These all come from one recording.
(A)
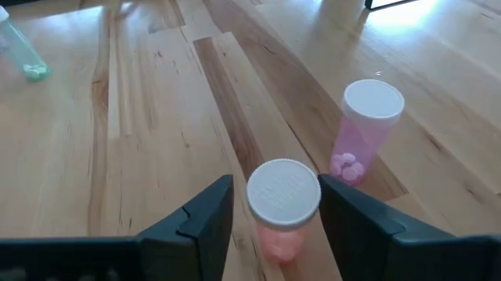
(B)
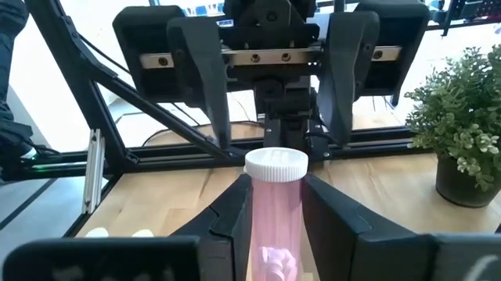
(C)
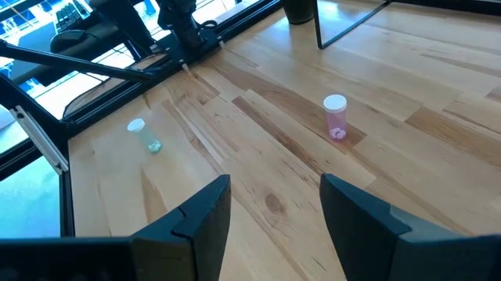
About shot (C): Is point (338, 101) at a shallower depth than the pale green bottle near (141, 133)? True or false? true
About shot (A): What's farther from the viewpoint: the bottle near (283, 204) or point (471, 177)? point (471, 177)
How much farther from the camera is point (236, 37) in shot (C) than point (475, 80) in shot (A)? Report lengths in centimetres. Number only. 43
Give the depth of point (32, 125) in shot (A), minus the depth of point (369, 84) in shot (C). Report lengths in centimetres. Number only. -18
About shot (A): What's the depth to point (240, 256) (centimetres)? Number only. 13
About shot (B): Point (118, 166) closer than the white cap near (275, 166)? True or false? false
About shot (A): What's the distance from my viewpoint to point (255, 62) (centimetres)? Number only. 24
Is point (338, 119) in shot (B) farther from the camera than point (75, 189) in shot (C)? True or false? false
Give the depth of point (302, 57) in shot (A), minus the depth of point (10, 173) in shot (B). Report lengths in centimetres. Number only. -31
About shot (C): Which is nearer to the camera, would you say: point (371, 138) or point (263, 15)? point (371, 138)
